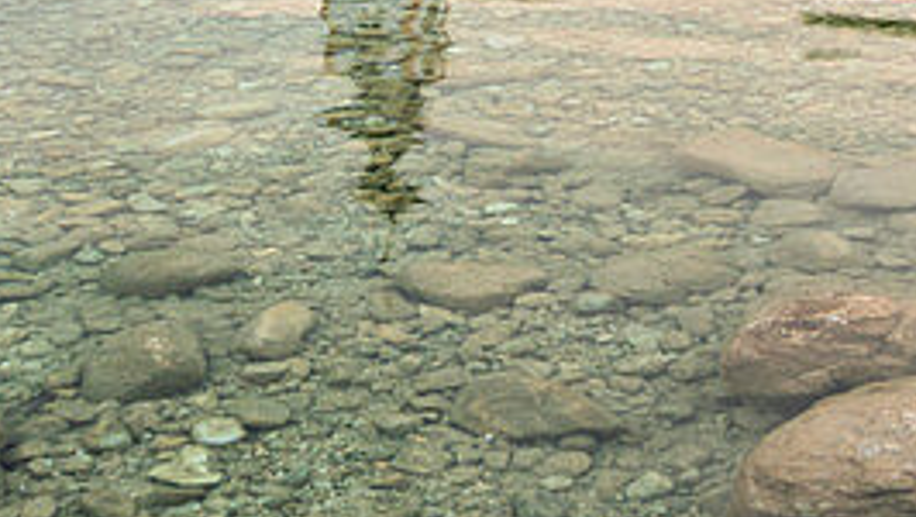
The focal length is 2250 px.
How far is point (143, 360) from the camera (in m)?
5.332
